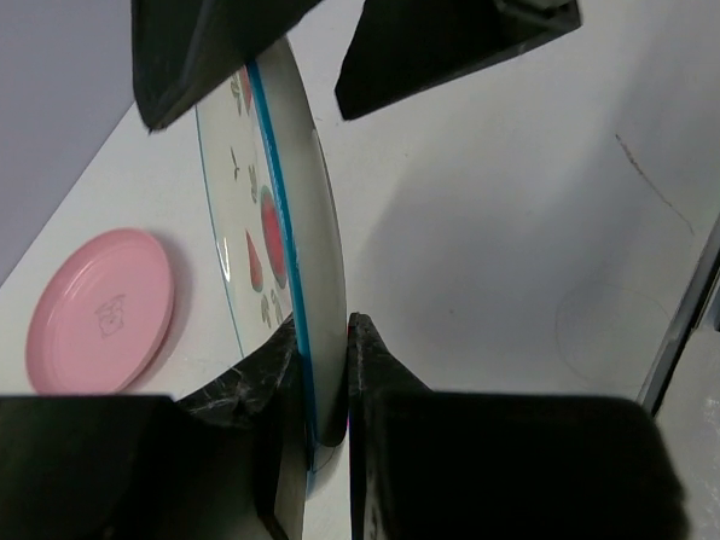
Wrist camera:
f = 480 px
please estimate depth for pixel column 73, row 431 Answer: The camera is 0.032 meters from pixel column 73, row 431.
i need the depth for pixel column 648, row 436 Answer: Close to 0.033 meters.
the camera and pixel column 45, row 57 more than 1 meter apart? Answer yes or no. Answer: no
